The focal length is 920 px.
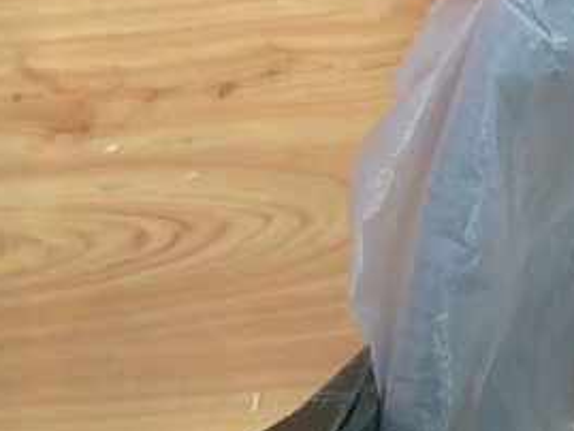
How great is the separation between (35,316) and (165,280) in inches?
2.17

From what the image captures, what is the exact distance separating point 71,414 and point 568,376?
23.8cm

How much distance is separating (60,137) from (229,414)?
0.476ft

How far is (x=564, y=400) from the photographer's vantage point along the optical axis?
0.858 ft

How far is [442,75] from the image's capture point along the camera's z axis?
0.123 metres

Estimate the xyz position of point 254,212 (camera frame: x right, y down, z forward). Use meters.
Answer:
(-0.012, -0.001, 0.428)

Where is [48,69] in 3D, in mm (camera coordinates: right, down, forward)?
(-102, -65, 457)

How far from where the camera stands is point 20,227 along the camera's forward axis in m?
0.440

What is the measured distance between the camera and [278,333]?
41.3cm

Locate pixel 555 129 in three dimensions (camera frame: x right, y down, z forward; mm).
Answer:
(39, -13, 132)

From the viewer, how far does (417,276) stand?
0.114m

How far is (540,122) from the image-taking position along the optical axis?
0.128 metres

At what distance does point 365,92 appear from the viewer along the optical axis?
43.5 cm

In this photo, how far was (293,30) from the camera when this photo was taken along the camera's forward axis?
44.7 centimetres

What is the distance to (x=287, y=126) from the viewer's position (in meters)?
0.436
